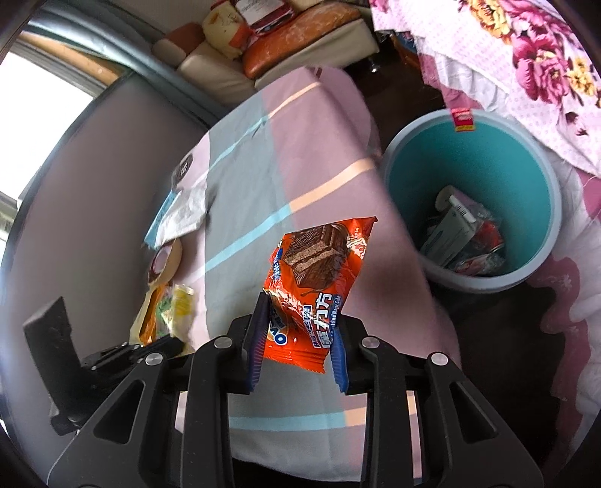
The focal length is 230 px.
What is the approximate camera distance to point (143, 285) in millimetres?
456

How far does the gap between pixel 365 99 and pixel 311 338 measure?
1.173 m

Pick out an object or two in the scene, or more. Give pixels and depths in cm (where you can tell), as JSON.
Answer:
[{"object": "table", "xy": [300, 124], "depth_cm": 28.7}, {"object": "sofa", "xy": [225, 71], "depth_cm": 82.8}, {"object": "orange snack wrapper", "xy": [315, 270], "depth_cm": 11.3}, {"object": "teal plastic bin", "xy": [420, 158], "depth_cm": 28.0}, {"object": "window", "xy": [33, 113]}]

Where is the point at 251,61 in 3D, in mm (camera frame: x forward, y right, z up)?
(880, -231, 904)

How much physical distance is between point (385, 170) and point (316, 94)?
162 millimetres

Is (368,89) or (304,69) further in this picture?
(368,89)

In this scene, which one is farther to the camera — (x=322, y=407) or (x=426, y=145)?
(x=426, y=145)

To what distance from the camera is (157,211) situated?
53.5cm

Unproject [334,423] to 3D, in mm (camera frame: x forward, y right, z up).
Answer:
(144, 30, -148)

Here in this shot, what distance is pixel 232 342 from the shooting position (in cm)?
7.8

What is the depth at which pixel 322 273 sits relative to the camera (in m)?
0.111

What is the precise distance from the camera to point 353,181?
0.693 feet

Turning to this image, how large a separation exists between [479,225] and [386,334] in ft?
1.045

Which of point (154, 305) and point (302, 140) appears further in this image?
point (154, 305)

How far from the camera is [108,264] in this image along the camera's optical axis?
48.7 centimetres

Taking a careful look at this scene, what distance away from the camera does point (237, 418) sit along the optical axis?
0.194 metres

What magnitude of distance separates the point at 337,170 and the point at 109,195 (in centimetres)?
71.9

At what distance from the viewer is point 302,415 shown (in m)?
0.161
